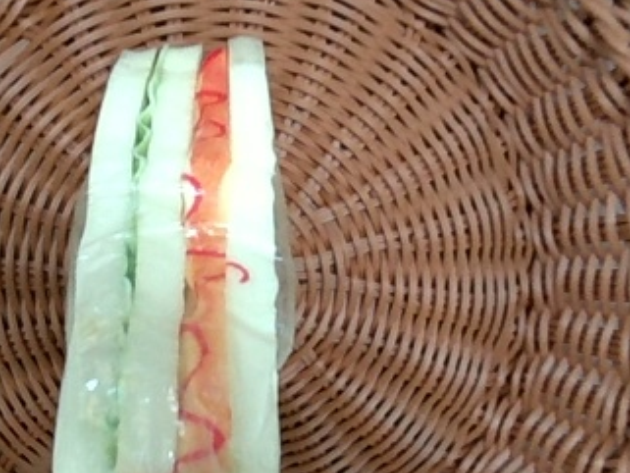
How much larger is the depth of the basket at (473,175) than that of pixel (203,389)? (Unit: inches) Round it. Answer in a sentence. I'd say 4in.
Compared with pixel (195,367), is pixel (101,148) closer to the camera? No
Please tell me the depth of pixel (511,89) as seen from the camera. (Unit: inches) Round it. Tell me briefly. Looks like 10in.
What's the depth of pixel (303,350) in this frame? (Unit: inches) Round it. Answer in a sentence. I'd estimate 10in.
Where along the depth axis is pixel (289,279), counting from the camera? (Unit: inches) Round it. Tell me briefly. Around 8in.
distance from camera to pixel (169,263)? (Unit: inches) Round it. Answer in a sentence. I'd estimate 7in.
